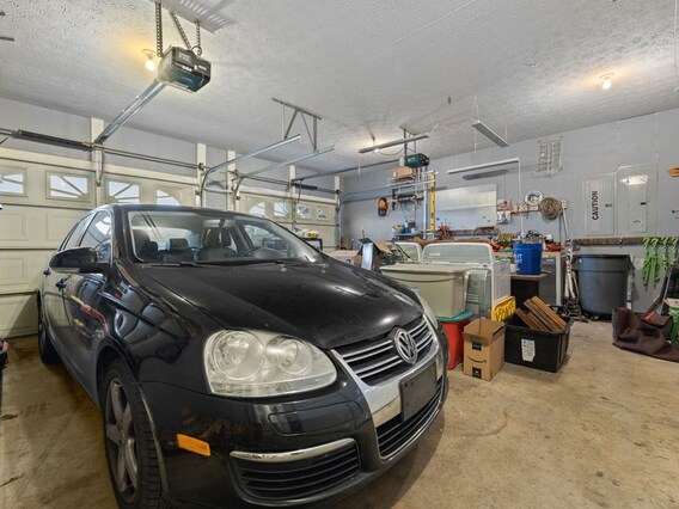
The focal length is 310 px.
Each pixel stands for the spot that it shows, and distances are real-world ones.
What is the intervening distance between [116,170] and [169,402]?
5317 mm

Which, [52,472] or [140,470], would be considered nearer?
[140,470]

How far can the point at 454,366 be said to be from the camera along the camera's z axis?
2764 millimetres

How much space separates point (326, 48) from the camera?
308 cm

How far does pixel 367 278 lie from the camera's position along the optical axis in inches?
66.5

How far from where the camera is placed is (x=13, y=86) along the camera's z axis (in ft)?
12.5

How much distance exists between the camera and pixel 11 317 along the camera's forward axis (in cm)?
402

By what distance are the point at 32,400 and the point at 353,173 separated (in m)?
7.68

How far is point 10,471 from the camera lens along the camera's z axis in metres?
1.48

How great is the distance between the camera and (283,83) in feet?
12.3

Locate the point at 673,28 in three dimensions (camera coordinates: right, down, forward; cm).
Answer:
(302, -205, 275)

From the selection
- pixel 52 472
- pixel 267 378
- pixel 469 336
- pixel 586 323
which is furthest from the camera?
pixel 586 323

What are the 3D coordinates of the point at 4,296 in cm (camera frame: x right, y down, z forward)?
(-426, 54, 401)

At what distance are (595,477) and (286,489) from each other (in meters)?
1.49

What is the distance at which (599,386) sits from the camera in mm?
2353

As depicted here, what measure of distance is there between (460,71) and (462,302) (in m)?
2.59

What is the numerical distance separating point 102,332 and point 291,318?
2.75ft

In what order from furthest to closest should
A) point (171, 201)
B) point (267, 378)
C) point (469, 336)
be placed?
point (171, 201)
point (469, 336)
point (267, 378)

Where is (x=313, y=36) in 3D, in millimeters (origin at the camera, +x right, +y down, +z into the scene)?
(-237, -2046, 2907)

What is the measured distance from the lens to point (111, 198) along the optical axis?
4968 millimetres

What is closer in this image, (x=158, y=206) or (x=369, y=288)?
(x=369, y=288)

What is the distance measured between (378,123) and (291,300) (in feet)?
14.7

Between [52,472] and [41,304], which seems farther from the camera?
[41,304]
